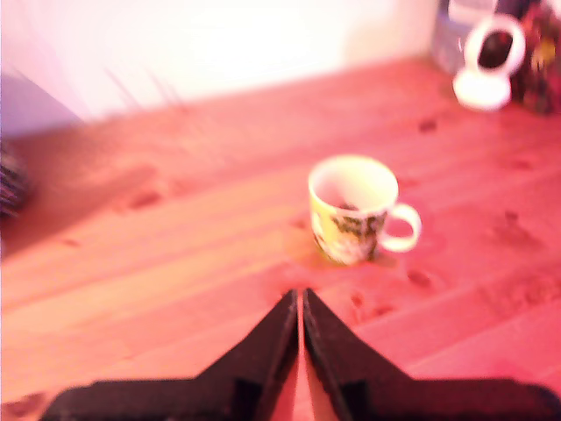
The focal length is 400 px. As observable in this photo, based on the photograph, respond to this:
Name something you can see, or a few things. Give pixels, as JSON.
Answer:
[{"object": "cup", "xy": [354, 211]}]

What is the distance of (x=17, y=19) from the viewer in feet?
1.670

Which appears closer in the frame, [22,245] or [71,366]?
[71,366]

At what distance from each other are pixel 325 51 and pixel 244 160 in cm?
28.8

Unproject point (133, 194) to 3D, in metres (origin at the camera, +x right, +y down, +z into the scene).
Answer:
(-0.180, -0.021, 0.494)

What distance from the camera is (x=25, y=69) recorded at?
0.551 m

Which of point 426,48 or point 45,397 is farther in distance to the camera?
point 426,48

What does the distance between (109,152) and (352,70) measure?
0.440 m

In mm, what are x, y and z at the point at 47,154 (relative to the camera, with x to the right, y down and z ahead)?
(-324, -79, 561)

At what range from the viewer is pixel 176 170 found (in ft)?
1.728

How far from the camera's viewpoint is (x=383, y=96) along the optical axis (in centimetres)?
64.9

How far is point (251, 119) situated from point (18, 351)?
416 millimetres

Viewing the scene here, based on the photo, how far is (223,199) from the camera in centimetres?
48.2

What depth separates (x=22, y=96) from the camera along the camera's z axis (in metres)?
0.572

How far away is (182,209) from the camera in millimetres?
472

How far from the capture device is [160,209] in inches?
18.63

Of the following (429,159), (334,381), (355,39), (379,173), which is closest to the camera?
(334,381)

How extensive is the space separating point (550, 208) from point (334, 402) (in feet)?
1.565
